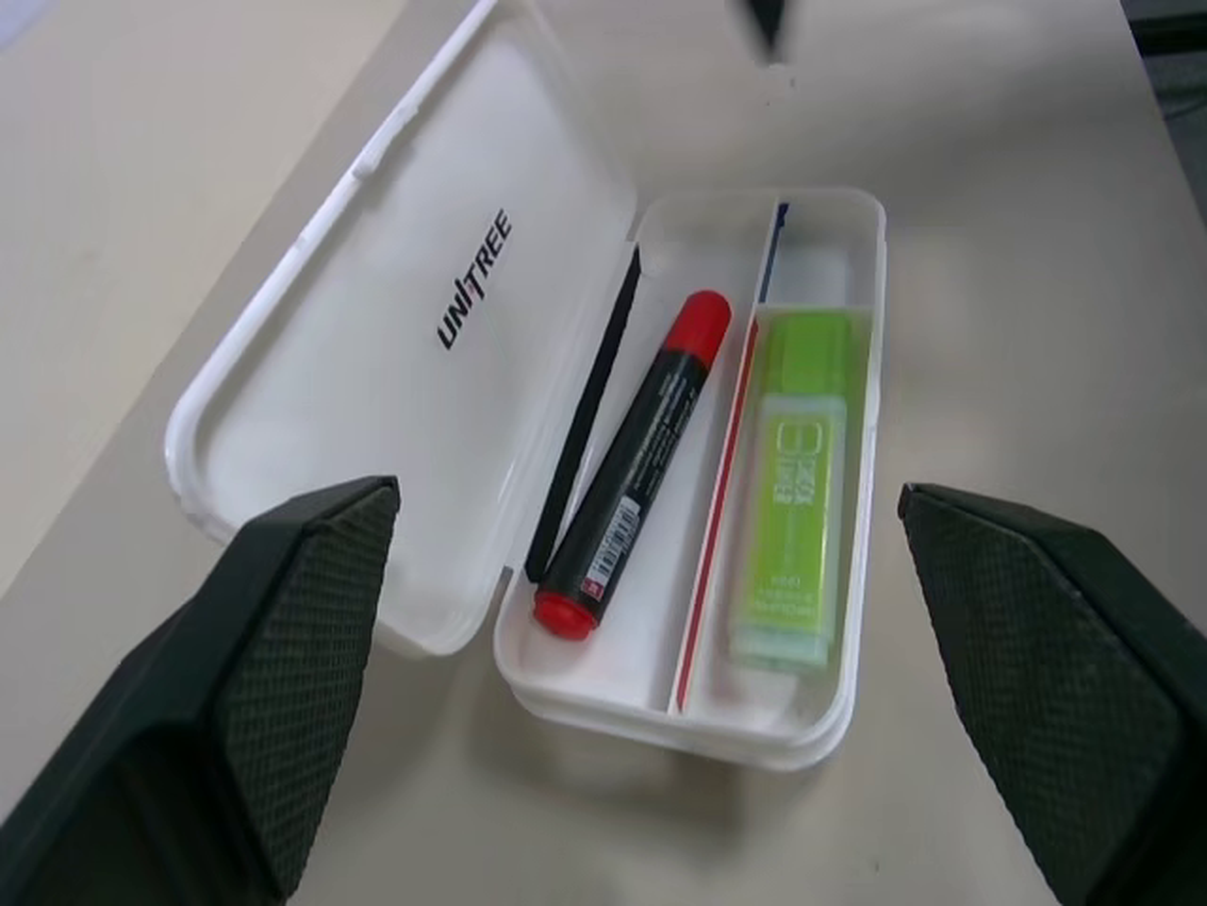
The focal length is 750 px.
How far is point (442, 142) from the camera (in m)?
0.189
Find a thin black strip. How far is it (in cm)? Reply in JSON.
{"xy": [596, 382], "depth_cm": 24.0}
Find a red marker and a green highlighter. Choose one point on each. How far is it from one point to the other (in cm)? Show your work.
Red marker: at (576, 589), depth ~ 18.3 cm
Green highlighter: at (781, 621), depth ~ 17.2 cm
Gap across the image ~ 4.8 cm
Depth gap = 18.3 - 17.2 = 1.1 cm
Total distance = sqrt(gap across the image**2 + depth gap**2) = sqrt(4.8**2 + 1.1**2) = 4.9 cm
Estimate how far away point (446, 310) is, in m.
0.191
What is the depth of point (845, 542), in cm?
18.3
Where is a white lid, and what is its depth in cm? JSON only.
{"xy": [332, 382], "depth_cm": 15.5}
